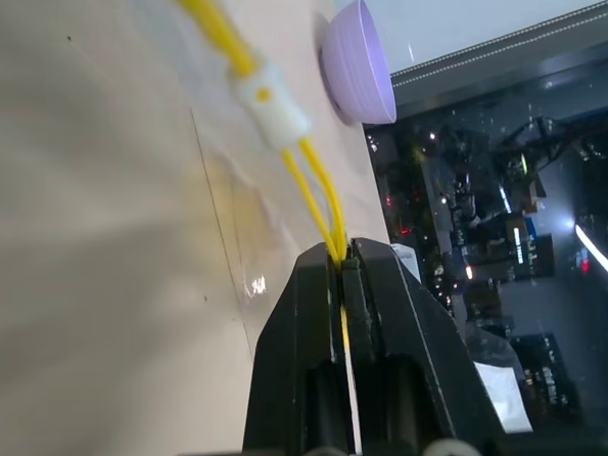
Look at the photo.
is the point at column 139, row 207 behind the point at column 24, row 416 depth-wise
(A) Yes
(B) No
A
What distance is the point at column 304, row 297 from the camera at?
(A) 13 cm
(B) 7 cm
B
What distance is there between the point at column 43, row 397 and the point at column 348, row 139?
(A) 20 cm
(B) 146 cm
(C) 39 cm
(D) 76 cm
C
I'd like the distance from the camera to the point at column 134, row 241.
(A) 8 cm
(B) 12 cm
B
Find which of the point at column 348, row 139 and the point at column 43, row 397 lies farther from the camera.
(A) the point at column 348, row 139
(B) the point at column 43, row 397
A
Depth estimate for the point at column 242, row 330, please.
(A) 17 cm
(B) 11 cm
A
